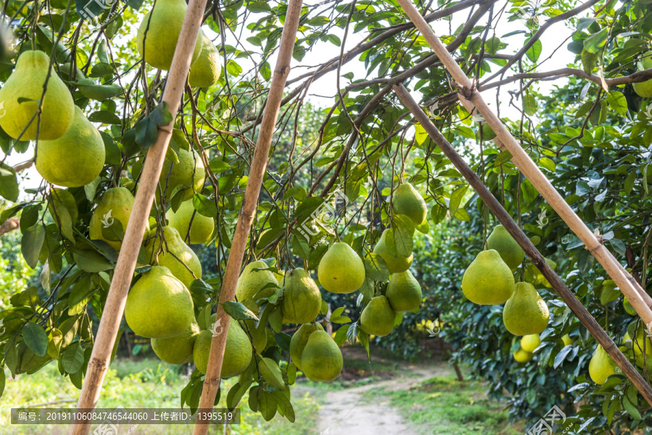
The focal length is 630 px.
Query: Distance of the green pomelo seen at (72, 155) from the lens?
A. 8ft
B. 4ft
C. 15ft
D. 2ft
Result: B.
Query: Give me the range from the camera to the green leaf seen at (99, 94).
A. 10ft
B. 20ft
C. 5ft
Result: C.
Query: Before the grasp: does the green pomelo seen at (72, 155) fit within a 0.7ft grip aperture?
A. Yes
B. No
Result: A.
